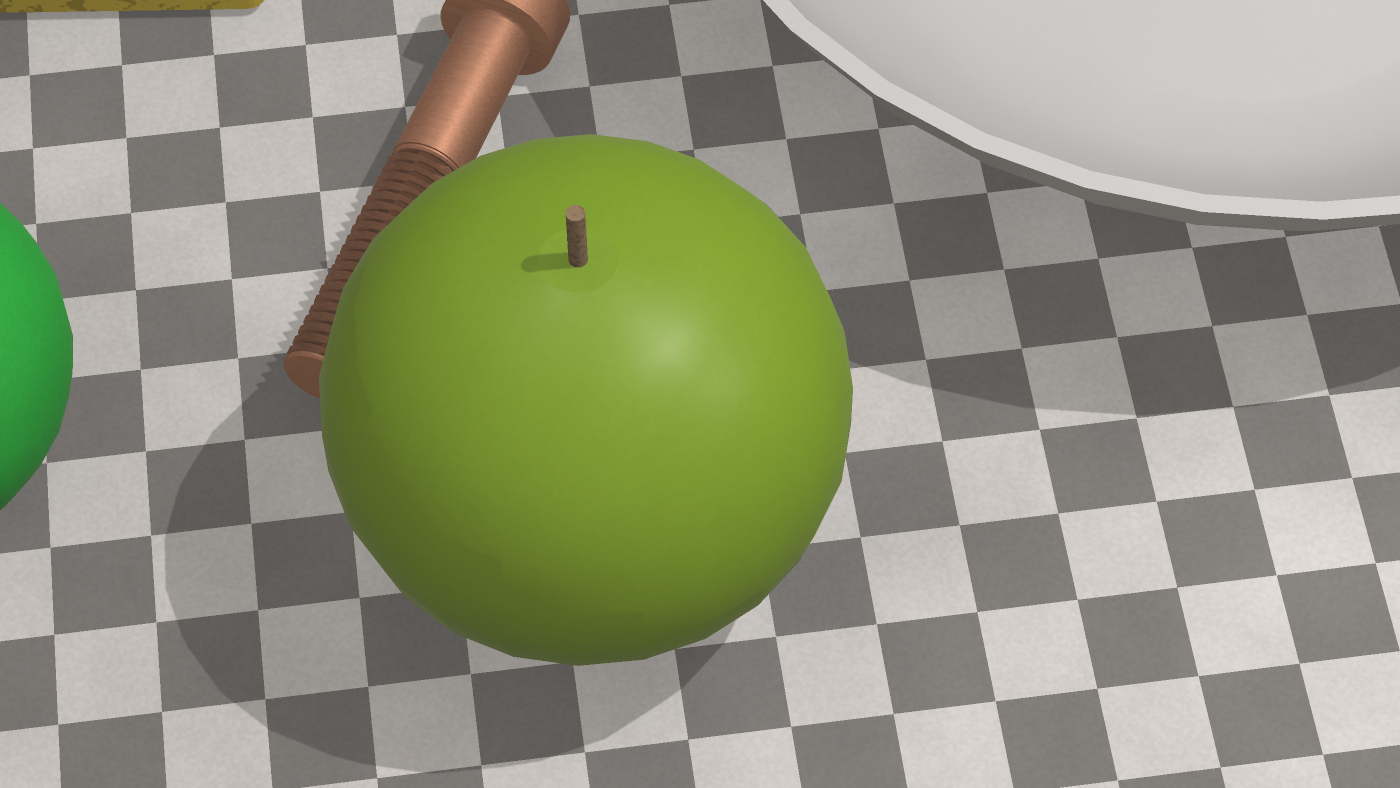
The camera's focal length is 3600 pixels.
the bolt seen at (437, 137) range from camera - 536 mm
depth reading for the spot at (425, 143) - 536 mm
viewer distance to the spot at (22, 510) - 519 mm
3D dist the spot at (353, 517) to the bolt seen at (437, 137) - 80 mm
